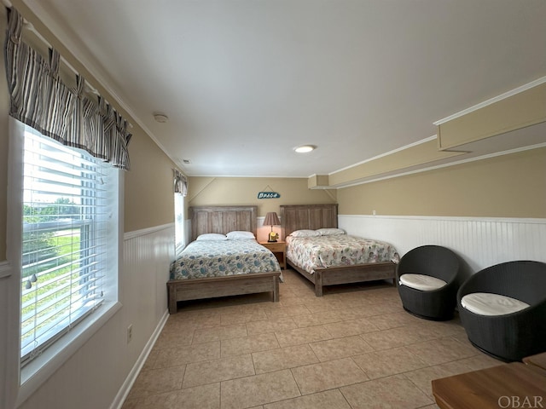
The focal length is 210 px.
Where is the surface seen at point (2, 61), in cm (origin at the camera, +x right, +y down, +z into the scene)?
(-100, -53, 79)

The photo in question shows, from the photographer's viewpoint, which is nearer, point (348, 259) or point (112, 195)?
point (112, 195)

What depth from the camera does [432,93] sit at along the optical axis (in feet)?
5.46

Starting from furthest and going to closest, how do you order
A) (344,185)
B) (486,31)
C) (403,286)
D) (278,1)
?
(344,185)
(403,286)
(486,31)
(278,1)

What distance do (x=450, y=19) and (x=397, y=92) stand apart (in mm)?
643

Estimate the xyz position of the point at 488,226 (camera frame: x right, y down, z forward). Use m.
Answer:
(2.61, 0.26, 2.57)

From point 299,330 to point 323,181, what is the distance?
3547mm

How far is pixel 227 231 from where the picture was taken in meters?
5.10

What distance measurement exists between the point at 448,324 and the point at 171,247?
12.2 ft

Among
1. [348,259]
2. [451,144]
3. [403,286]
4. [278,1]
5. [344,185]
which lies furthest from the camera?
[344,185]

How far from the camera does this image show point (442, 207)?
10.2 ft

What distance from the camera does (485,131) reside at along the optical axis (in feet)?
6.05

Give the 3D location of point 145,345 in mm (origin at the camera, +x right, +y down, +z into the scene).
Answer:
(-1229, 1361, 2043)

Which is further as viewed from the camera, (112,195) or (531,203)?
(531,203)

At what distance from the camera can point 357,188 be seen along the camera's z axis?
5.04 metres

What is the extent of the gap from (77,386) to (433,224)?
4124 mm

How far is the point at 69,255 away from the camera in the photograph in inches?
46.3

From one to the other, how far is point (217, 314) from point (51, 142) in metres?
2.58

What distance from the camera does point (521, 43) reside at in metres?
1.17

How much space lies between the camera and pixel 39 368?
90cm

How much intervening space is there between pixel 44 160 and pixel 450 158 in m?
3.75

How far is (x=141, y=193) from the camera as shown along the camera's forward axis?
6.57ft

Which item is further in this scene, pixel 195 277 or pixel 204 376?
pixel 195 277
